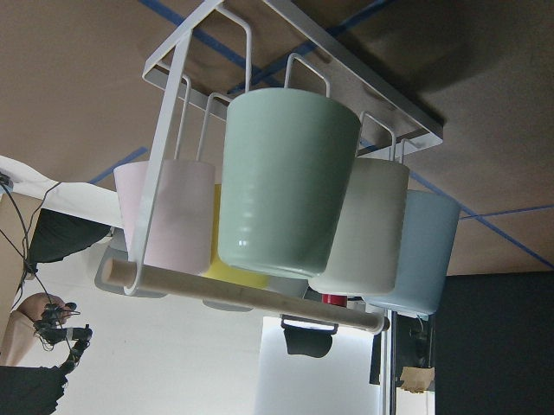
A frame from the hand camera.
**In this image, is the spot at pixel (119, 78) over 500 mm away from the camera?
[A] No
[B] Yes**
A

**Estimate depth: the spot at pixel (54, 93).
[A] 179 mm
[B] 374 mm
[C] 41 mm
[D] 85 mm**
B

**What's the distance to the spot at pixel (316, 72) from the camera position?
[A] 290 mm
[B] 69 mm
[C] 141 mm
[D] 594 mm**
A

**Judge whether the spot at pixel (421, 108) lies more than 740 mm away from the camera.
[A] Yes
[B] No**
B

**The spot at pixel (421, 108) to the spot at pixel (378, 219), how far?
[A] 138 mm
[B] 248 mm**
A

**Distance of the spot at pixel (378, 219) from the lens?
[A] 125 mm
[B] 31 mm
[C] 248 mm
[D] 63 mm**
C

